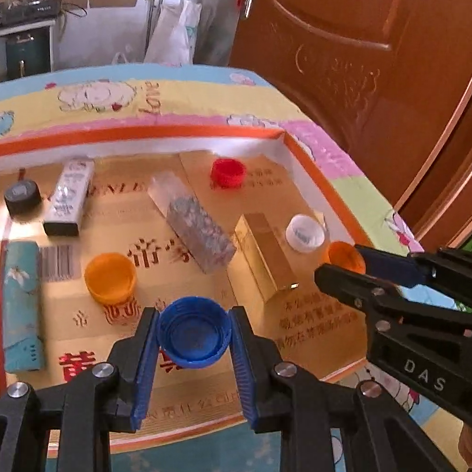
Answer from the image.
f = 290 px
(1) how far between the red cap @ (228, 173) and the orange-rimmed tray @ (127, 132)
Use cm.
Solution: 9.7
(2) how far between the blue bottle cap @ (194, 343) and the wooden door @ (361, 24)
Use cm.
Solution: 72.2
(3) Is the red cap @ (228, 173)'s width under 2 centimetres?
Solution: No
